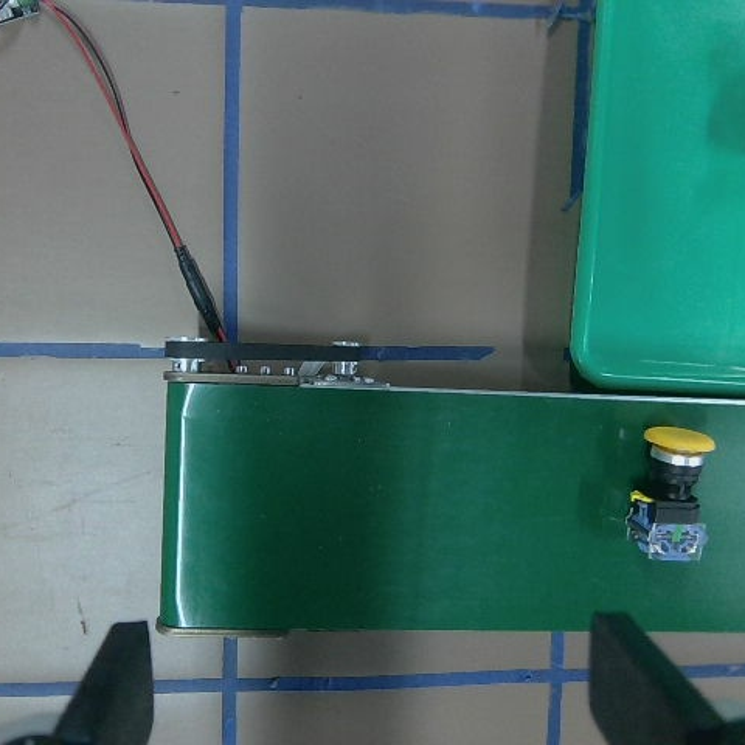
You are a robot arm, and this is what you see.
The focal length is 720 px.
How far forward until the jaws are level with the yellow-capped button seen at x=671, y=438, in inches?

Around 11.2 inches

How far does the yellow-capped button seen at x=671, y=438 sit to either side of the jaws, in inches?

8.2 inches right

